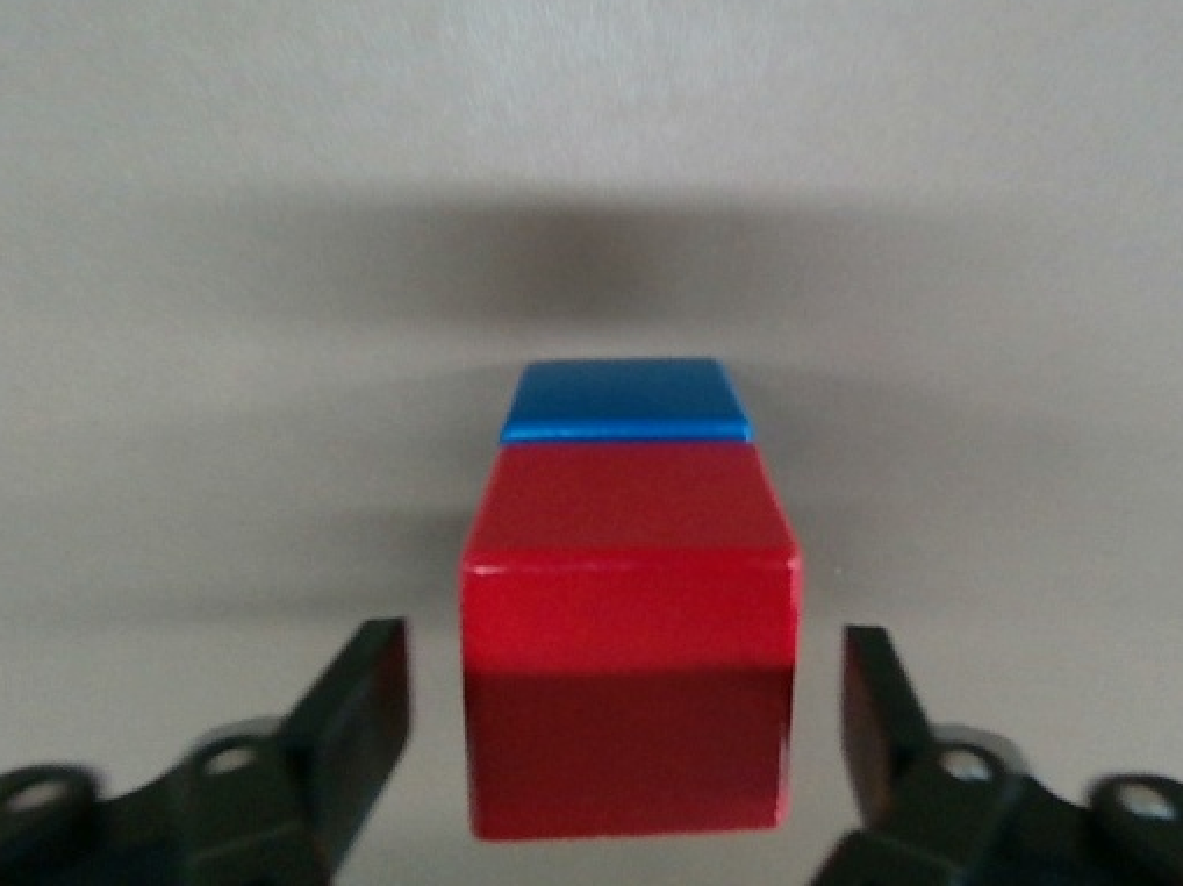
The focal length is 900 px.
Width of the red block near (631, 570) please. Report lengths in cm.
Somewhere near 4.8 cm.
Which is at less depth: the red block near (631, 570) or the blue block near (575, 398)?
The red block is nearer.
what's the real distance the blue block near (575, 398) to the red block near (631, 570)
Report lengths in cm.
Roughly 6.9 cm in a straight line.
